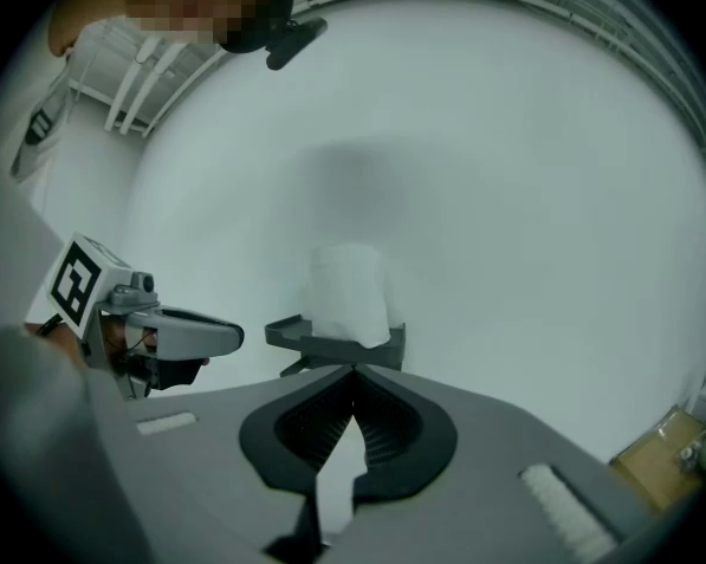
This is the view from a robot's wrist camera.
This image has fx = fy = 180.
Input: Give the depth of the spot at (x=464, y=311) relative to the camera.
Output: I'd estimate 21.9 centimetres.
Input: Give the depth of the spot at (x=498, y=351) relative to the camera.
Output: I'd estimate 20.4 centimetres.
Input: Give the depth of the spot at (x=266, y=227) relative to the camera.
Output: I'd estimate 30.9 centimetres.
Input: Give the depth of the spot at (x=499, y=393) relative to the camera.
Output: I'd estimate 20.0 centimetres.
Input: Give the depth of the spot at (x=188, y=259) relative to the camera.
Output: I'd estimate 39.9 centimetres.
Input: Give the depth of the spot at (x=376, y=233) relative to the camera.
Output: I'd estimate 25.2 centimetres.
